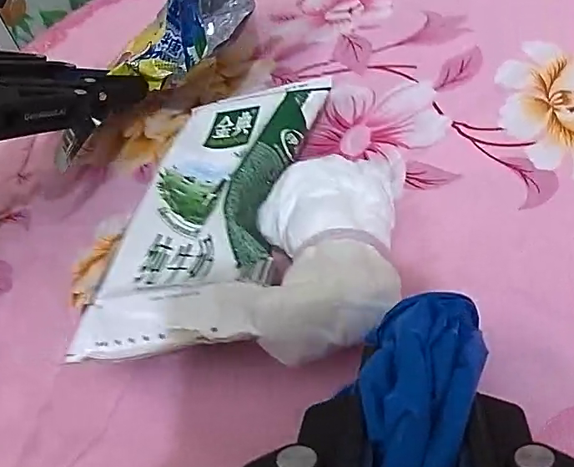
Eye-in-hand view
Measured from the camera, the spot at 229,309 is 16.5 centimeters away.
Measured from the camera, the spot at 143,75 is 31.4 centimeters away.
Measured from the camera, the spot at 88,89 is 27.8 centimeters away.
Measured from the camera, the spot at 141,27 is 48.8 centimeters away.
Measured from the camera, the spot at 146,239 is 21.0 centimeters away.
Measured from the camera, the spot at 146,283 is 19.1 centimeters away.
